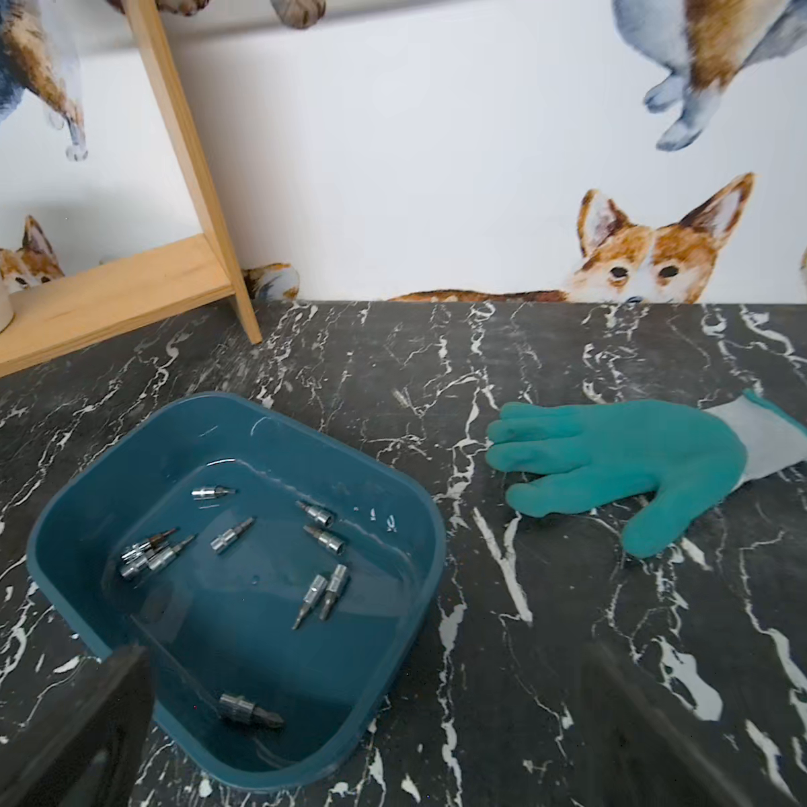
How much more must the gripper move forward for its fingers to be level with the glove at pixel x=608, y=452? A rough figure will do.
9 inches
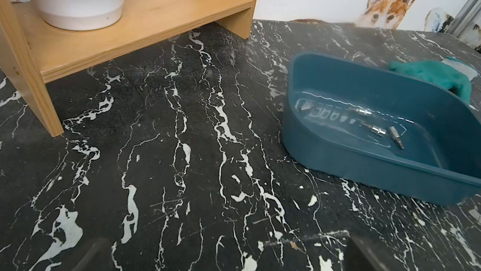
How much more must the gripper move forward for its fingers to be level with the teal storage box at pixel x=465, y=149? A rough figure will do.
8 inches
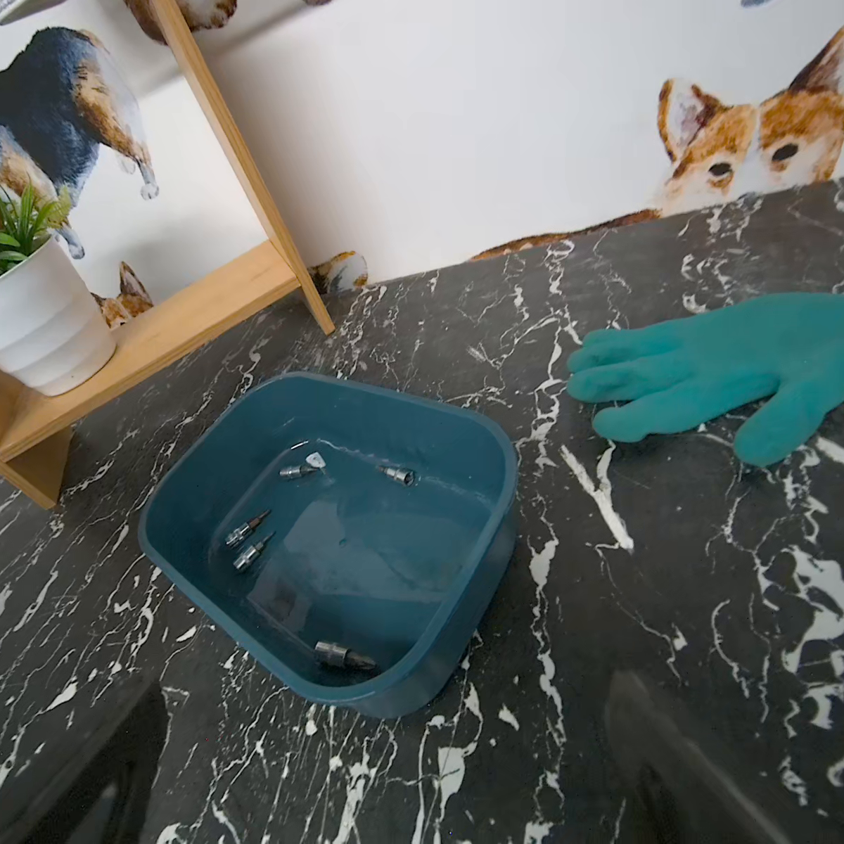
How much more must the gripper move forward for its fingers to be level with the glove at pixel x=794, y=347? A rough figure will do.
8 inches
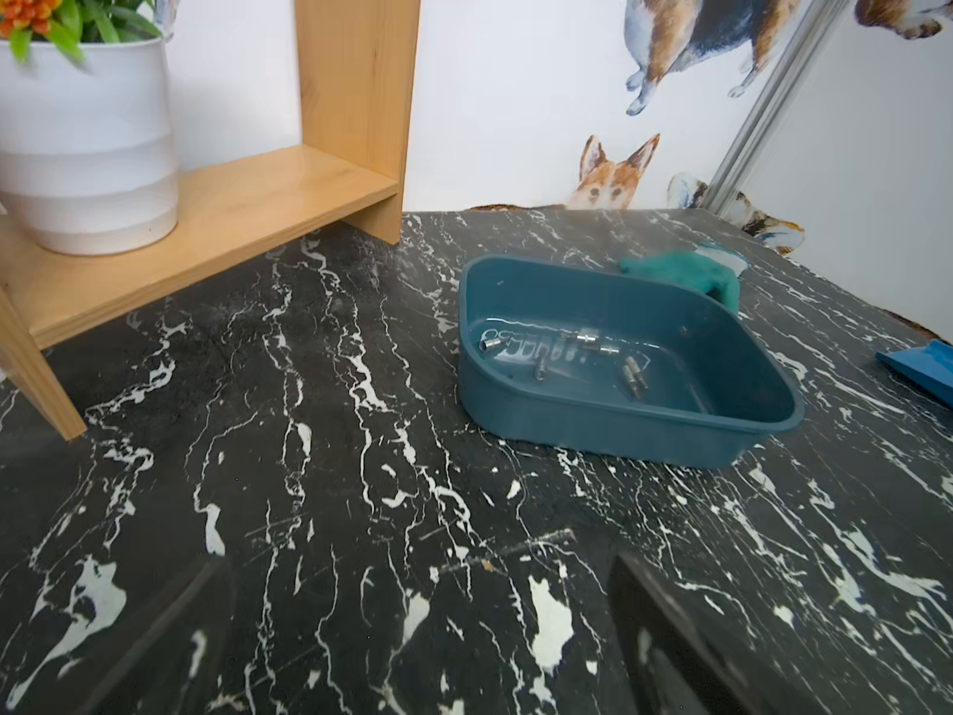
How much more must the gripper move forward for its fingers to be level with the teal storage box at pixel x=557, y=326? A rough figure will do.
12 inches
